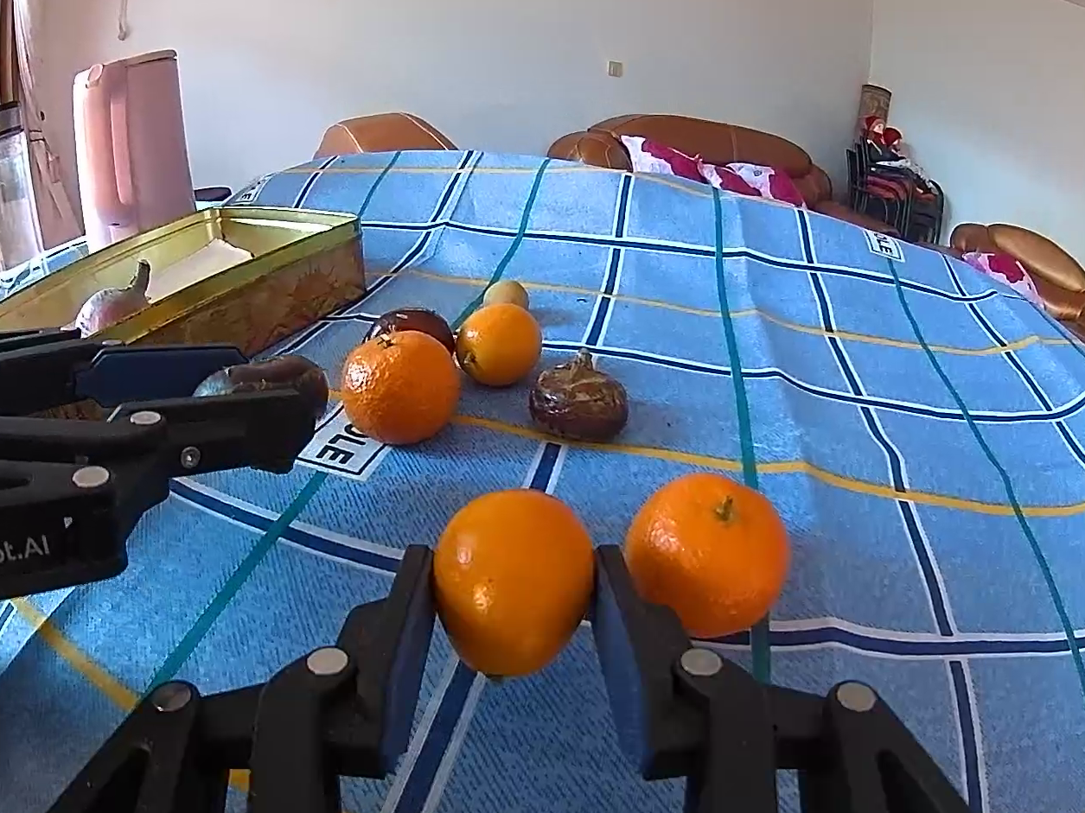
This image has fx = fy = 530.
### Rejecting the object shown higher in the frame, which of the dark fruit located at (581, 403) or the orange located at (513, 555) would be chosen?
the orange

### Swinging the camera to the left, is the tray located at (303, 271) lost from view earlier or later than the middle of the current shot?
later

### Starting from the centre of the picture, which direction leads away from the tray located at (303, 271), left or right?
right

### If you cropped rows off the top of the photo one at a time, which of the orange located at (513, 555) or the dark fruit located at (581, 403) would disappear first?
the dark fruit

